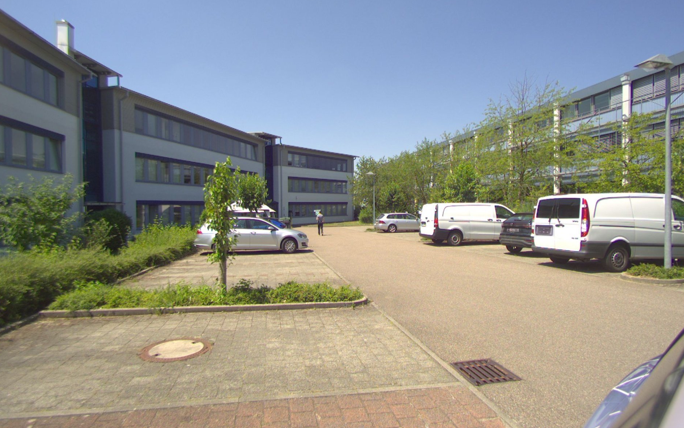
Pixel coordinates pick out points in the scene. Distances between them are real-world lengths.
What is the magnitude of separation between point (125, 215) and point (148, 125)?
30.1 feet

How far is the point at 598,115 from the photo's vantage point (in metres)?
22.9

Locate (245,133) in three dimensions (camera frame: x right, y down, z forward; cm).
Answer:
(-1029, -820, 3803)

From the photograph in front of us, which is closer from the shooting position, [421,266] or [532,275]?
[532,275]

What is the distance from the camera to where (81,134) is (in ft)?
65.3

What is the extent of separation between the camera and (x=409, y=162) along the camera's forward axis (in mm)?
37513

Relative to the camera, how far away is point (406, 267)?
9999 millimetres

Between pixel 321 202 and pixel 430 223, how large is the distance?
35.3 m

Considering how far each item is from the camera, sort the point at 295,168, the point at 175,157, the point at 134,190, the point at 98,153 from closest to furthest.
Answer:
the point at 98,153
the point at 134,190
the point at 175,157
the point at 295,168

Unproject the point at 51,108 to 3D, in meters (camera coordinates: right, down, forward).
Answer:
(-14.40, -5.01, 17.56)

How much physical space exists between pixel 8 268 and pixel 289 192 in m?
41.3

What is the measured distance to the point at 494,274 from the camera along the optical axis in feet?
28.3

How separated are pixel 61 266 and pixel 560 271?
1046 centimetres

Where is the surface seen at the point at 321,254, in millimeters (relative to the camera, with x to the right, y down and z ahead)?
(-782, 1454, 13672)

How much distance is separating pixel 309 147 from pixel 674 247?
41844mm

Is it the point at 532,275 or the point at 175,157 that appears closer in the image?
the point at 532,275

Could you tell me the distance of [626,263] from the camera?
8785mm

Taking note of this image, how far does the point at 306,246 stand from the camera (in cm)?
1693

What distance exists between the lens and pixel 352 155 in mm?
56309

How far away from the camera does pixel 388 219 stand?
27.0m

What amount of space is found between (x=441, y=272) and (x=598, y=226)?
148 inches

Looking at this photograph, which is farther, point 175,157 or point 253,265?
point 175,157

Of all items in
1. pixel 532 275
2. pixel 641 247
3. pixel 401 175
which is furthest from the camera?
pixel 401 175
